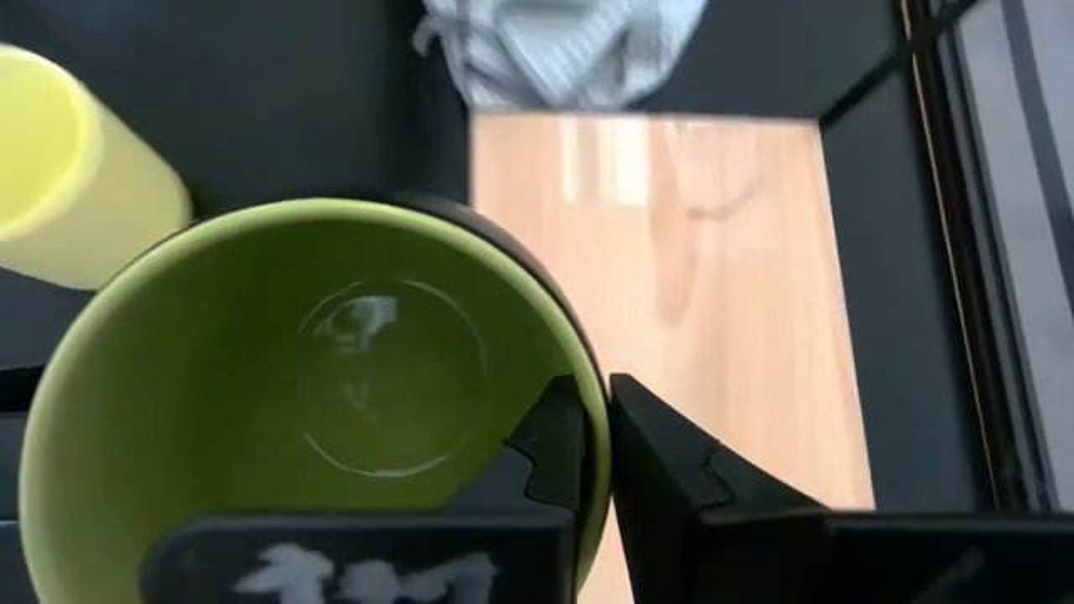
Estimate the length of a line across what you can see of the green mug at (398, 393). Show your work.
Actual size ≈ 8.7 cm
Edge pixels: (33, 408), (601, 385)
Size in pixels = √((601 − 33)² + (408 − 385)²) = 568 px
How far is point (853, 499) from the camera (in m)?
0.265
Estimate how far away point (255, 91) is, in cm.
32.4
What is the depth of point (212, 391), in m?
0.120
